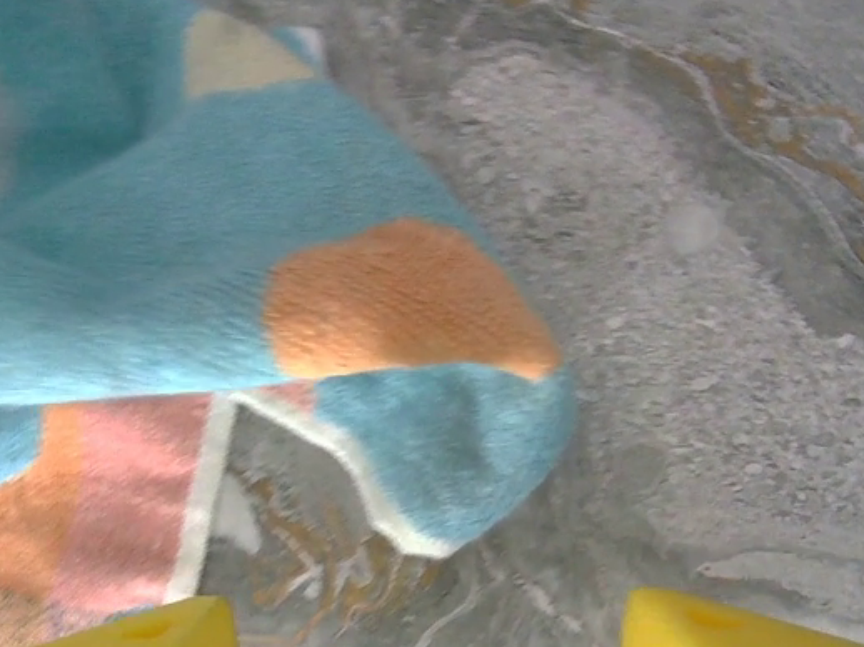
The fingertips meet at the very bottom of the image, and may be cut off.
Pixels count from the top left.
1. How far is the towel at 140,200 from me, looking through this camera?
0.120 m, roughly.
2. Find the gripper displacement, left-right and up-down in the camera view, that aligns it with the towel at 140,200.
0.053 m to the left and 0.050 m up, then it's aligned.
